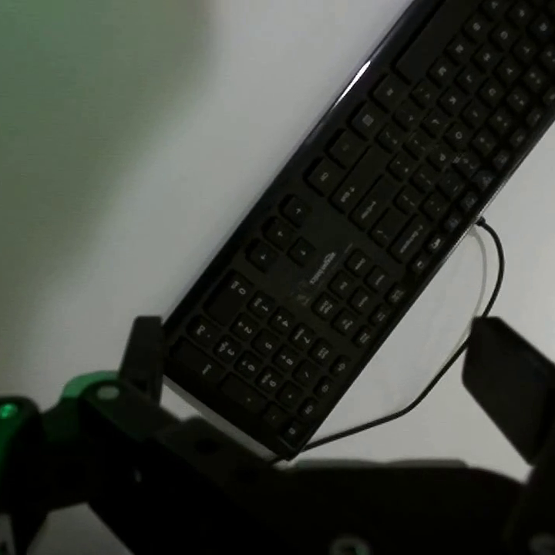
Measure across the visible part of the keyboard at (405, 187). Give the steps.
Actual span ≈ 13.3 cm
Edges: (319, 122), (464, 233)
Span in the image = √((464 − 319)² + (233 − 122)²) = 183 px
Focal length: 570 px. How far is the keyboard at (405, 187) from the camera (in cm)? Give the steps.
Distance = focal length × actual span / span in the image = 570 × 13.3 / 183 = 41.4 cm
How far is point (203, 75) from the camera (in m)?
0.363
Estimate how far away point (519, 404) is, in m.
0.132
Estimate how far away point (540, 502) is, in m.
0.076
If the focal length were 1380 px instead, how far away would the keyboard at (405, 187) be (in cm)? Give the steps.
Distance = focal length × actual span / span in the image = 1380 × 13.3 / 183 = 100.3 cm
